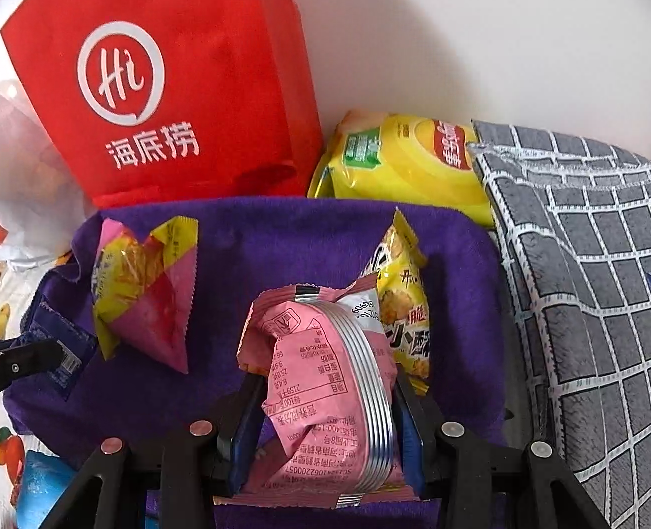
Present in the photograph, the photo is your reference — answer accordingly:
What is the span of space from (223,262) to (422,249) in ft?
0.460

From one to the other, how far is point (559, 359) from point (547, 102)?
274 millimetres

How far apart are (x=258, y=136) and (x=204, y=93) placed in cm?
4.7

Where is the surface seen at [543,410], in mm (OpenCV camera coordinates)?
(110, 70, 112)

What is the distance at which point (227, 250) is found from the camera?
0.223 meters

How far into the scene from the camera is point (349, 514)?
0.111 m

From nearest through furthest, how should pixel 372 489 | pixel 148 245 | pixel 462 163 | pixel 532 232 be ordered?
pixel 372 489 → pixel 532 232 → pixel 148 245 → pixel 462 163

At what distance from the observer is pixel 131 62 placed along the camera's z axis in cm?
13.6

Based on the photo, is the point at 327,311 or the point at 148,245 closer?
the point at 327,311

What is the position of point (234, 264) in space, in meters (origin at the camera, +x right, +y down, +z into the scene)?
(-0.065, 0.000, 0.216)

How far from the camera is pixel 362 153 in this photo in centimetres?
21.8

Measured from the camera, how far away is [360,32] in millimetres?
215

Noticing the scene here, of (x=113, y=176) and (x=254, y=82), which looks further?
(x=113, y=176)

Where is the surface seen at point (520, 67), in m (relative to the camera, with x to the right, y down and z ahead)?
(0.184, -0.196, 0.206)

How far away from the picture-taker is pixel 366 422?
79 millimetres

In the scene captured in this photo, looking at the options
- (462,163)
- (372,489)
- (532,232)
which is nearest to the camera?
(372,489)

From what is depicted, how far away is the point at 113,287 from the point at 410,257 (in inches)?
6.52

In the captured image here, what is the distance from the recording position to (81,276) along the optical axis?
209 mm

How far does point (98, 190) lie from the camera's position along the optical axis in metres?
0.234

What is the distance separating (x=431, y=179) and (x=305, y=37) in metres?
0.172

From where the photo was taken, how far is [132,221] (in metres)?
0.239

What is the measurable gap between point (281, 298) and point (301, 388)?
3.6cm

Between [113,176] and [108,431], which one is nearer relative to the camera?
[108,431]
